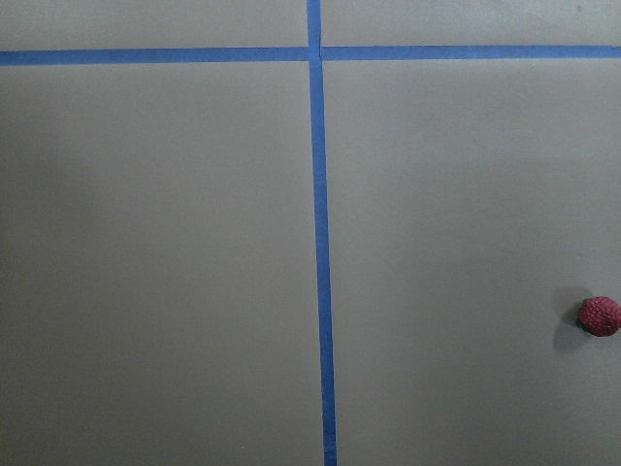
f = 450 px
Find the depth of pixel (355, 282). 34.4cm
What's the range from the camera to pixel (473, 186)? 34.6cm
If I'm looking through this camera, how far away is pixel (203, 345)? 33.8cm
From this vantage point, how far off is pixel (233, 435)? 34.5cm
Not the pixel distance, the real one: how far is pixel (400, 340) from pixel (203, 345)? 15.0cm
